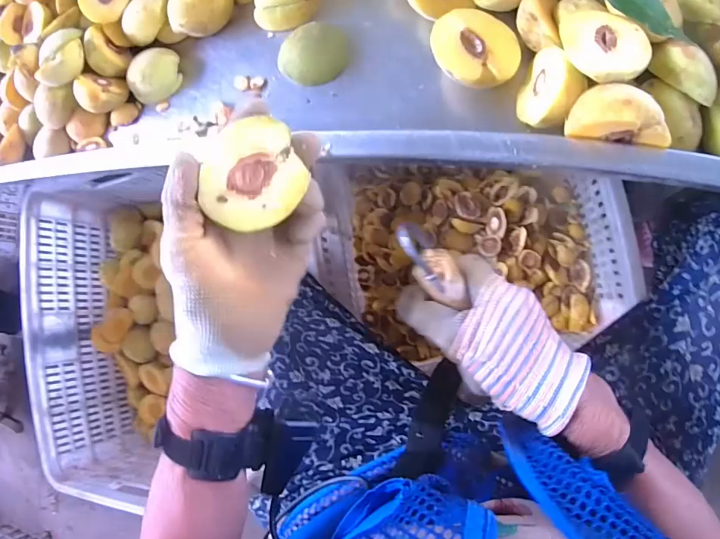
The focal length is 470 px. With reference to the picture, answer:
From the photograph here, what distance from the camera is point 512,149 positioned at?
291 millimetres

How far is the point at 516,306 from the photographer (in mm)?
260

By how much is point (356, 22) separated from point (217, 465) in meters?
0.378

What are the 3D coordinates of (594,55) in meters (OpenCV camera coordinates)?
(0.158, -0.140, 0.256)

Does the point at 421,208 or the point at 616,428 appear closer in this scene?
the point at 616,428

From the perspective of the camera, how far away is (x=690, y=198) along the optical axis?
444 mm

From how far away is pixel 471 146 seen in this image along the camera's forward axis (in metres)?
0.300

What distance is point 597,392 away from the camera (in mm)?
258

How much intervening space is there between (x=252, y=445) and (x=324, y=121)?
0.271 m

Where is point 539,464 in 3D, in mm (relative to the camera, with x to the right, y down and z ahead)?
(107, 113, 242)

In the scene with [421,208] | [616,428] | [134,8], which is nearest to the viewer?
[616,428]

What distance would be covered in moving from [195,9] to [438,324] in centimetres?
37.1

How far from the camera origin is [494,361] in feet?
0.843

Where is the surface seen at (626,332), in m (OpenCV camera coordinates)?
(0.227, 0.052, 0.345)

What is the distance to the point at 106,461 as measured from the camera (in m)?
0.717

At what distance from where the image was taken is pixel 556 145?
285 millimetres

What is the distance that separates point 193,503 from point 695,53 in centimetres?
47.5

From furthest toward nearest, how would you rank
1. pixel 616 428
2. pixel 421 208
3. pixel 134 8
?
pixel 421 208 → pixel 134 8 → pixel 616 428

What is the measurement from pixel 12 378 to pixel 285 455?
3.980ft

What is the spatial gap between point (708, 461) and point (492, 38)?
792 mm

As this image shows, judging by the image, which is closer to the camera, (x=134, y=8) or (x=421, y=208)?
(x=134, y=8)

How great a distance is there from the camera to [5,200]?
85.5 centimetres
